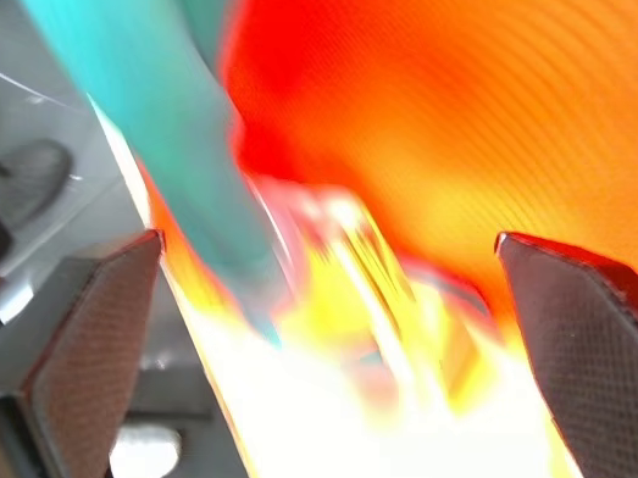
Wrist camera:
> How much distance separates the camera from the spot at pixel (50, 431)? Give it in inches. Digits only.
2.4
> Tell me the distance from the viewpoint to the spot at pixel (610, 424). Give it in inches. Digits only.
2.9
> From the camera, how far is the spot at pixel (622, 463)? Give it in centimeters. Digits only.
7.0
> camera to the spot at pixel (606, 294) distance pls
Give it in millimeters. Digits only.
70
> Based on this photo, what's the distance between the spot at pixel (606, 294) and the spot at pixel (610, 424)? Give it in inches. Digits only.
0.8
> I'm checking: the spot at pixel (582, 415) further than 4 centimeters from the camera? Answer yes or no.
Yes
